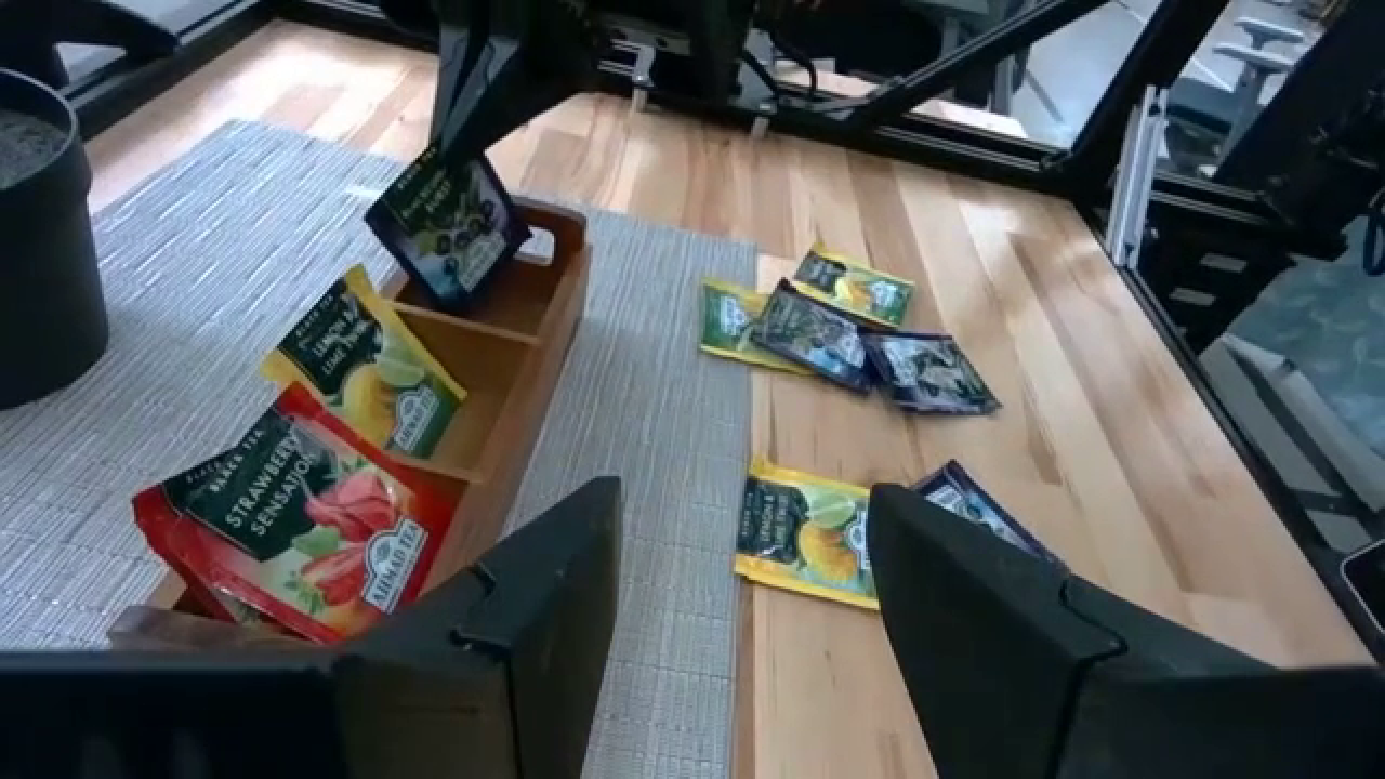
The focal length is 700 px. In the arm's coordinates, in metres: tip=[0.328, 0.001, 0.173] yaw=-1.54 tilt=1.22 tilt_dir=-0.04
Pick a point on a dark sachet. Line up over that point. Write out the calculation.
Dark sachet: at (444, 217)
Where the gripper would land: below the image
Offset right in the image ≈ -0.110 m
Offset up in the image ≈ 0.214 m
Image right, in the arm's axes = (cos(yaw), sin(yaw)) = (cos(-1.54), sin(-1.54)) = (0.031, -1.000)
Image up, in the arm's axes = (-sin(yaw), cos(yaw)) = (1.000, 0.031)
Move = offset right × image right + offset up × image up = -0.110 × (0.031, -1.000) + 0.214 × (1.000, 0.031) = (0.211, 0.117) m
New position = tip + move = (0.328, 0.001) + (0.211, 0.117) = (0.539, 0.118) m
Length of the move = √(0.211² + 0.117²) = 0.241 m
Already lined up (within 0.02 m)? 0.241 ≥ 0.02, so no
